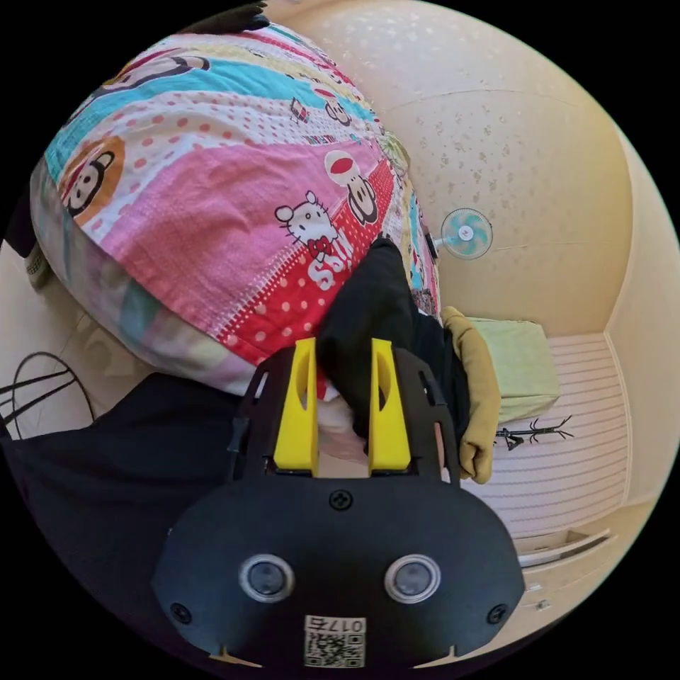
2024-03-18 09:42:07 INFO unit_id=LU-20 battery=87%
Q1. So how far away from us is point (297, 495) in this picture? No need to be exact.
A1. 4 cm

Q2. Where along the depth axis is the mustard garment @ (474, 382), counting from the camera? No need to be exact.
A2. 28 cm

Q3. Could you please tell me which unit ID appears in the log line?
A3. LU-20

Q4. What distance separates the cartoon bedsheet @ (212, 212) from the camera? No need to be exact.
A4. 10 cm

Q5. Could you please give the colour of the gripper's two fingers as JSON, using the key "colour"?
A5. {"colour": "yellow"}

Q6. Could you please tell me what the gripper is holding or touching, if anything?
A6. A piece of black fabric

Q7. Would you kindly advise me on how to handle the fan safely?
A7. Please switch it off first and hold it by its stand or base, keeping clear of the blades.

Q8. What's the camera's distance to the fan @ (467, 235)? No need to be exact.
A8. 106 cm

